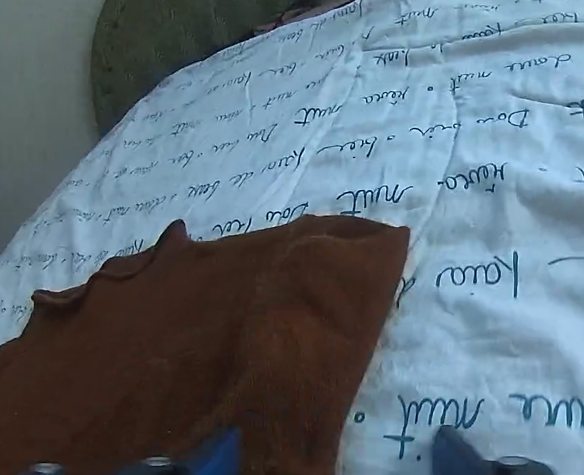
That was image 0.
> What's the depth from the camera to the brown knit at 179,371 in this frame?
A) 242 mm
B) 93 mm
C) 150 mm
A
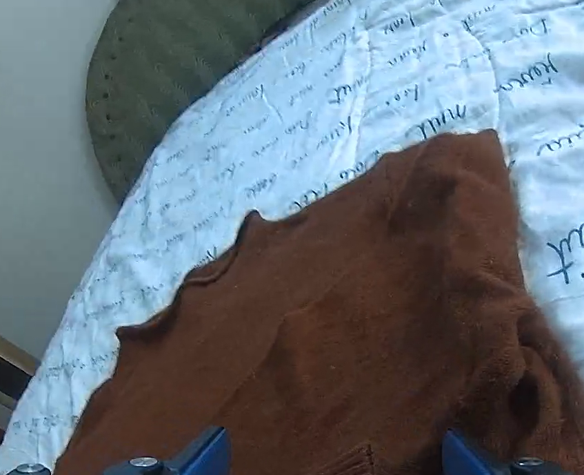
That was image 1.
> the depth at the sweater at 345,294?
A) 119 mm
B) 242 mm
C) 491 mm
B
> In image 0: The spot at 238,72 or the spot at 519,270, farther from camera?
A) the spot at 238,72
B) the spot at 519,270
A
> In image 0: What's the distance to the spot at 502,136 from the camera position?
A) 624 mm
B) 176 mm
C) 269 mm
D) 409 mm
C
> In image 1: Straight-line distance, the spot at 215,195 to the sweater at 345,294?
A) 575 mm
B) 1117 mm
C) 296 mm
C
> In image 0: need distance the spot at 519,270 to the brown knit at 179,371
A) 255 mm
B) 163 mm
B
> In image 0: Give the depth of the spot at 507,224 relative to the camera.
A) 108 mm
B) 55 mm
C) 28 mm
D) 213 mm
D
